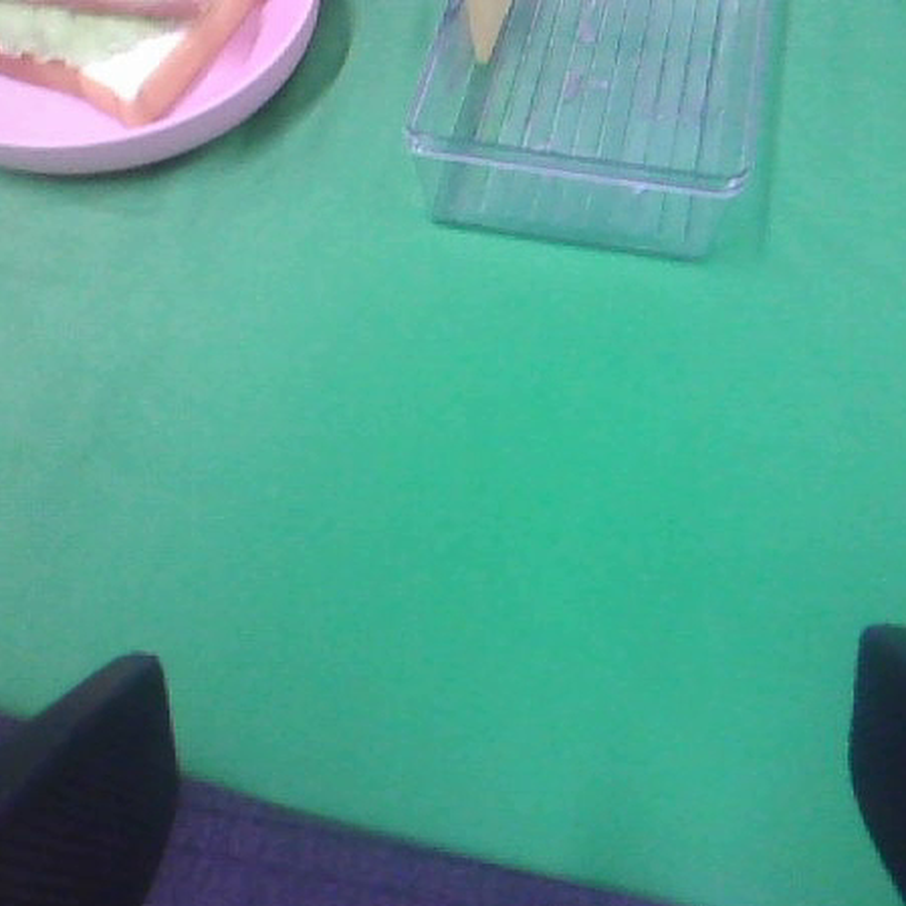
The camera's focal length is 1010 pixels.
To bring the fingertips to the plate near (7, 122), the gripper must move 8.2 inches left, 1.8 inches up and 14.7 inches forward.
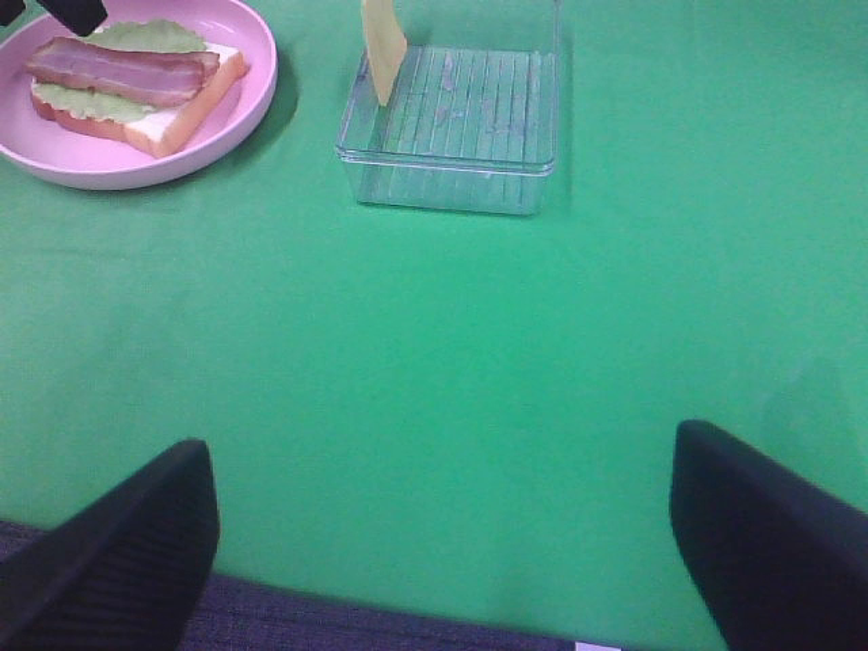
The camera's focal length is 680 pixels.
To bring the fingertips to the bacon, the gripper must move 7.1 inches left, 1.8 inches up and 15.7 inches forward.
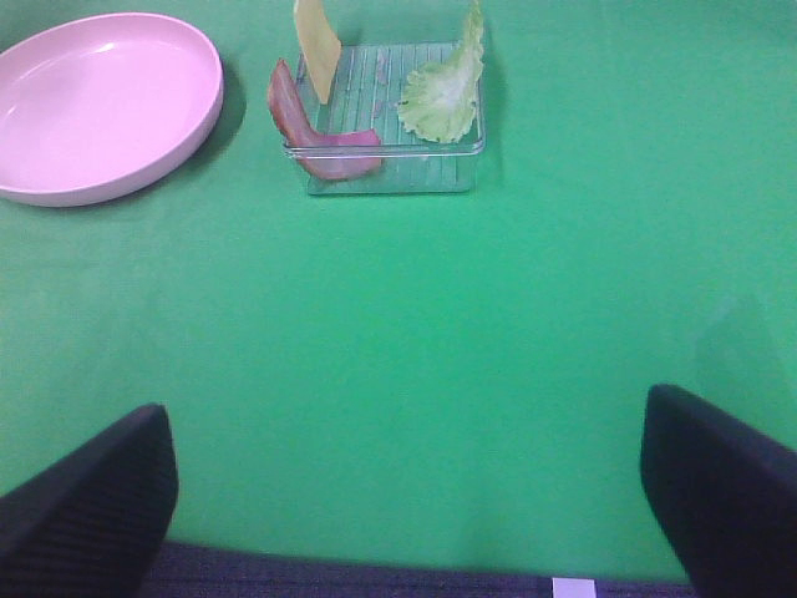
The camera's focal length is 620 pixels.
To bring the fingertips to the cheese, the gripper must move 2.1 inches left, 2.7 inches up and 16.7 inches forward.
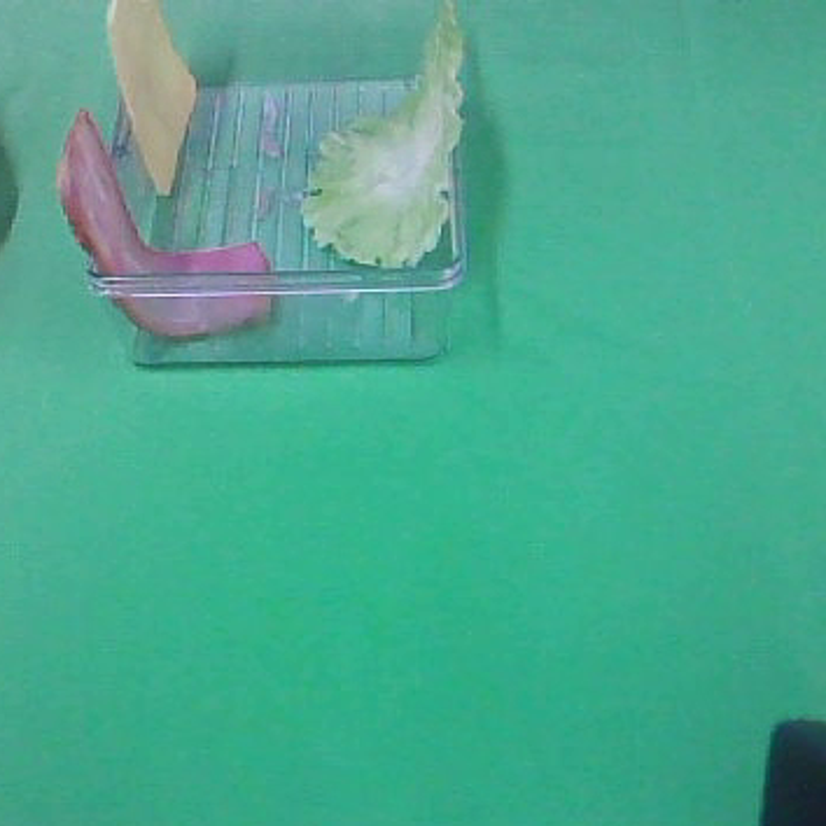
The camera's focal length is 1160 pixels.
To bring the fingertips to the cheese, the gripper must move 2.1 inches left, 2.7 inches up and 16.7 inches forward.
